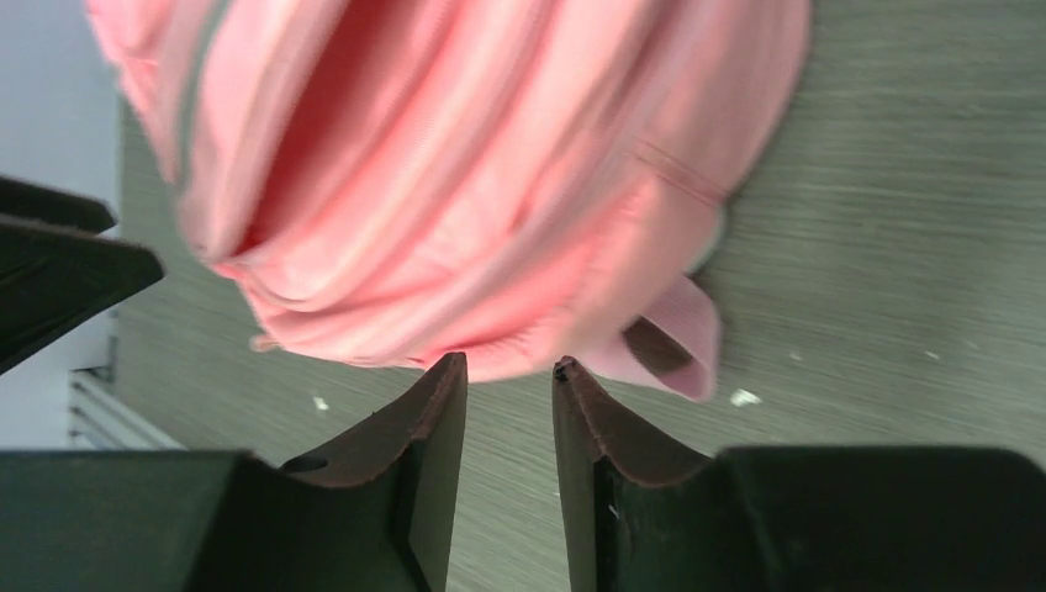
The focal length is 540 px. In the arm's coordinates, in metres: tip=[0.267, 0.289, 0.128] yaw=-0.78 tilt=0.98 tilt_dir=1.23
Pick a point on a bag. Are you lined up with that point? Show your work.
Bag: at (401, 210)
Spot straight below the gripper: (610, 343)
Offset right in the image ≈ -0.051 m
Offset up in the image ≈ 0.050 m
Image right, in the arm's axes = (cos(yaw), sin(yaw)) = (cos(-0.78), sin(-0.78)) = (0.711, -0.703)
Image up, in the arm's axes = (-sin(yaw), cos(yaw)) = (0.703, 0.711)
Move = offset right · image right + offset up · image up = -0.051 · (0.711, -0.703) + 0.050 · (0.703, 0.711) = (-0.001, 0.071) m
New position = tip + move = (0.267, 0.289) + (-0.001, 0.071) = (0.266, 0.360) m
Length of the move = √((-0.001)² + 0.071²) = 0.071 m
Lined up (within 0.02 m)? 0.071 ≥ 0.02, so no
